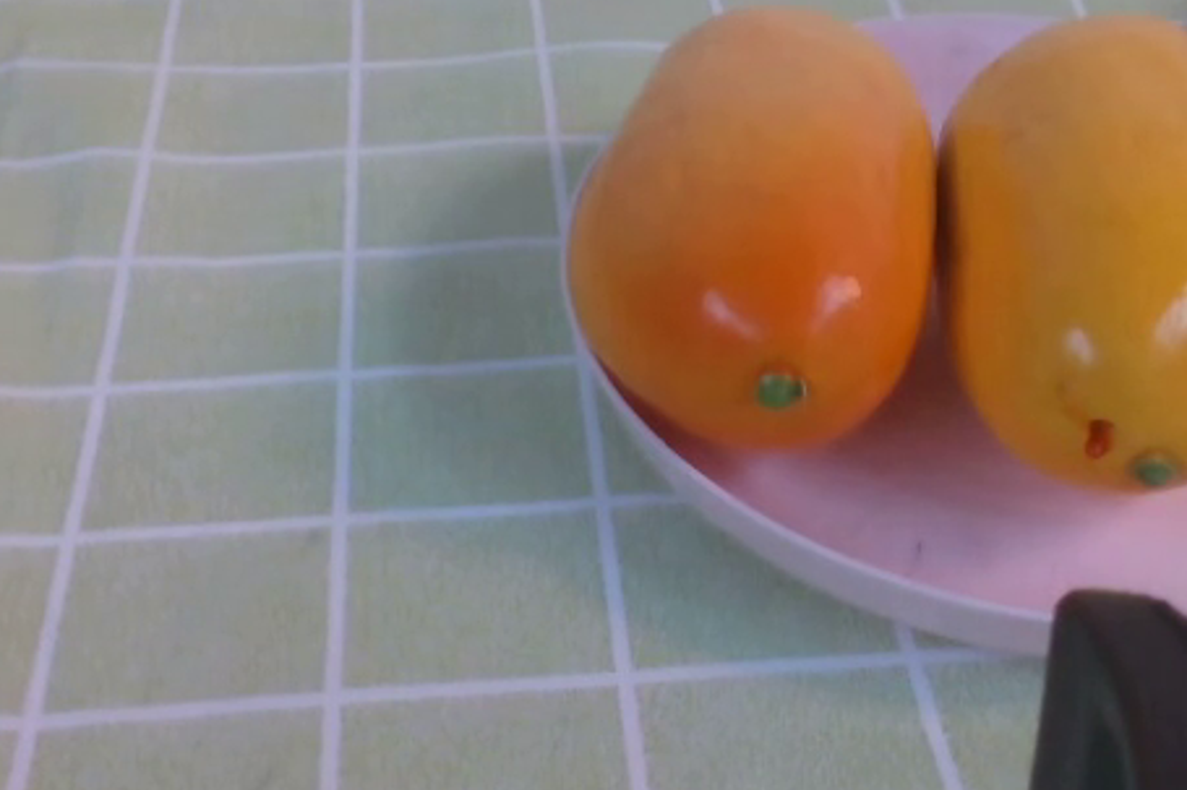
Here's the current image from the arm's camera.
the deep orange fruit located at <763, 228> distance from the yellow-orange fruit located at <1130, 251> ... 5.8 cm
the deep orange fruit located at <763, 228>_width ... 6.6 cm
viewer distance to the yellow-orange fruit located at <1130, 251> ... 25.2 cm
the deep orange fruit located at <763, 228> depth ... 25.6 cm
